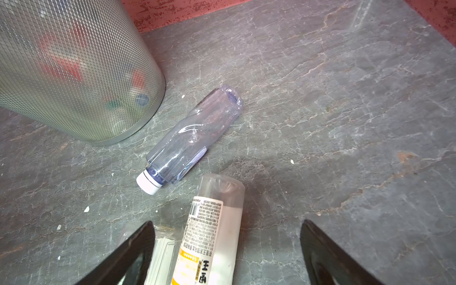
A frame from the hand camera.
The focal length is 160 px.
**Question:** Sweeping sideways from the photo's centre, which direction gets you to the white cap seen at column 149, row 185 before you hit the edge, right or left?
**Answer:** Left.

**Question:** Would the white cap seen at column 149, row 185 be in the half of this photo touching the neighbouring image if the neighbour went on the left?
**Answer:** Yes.

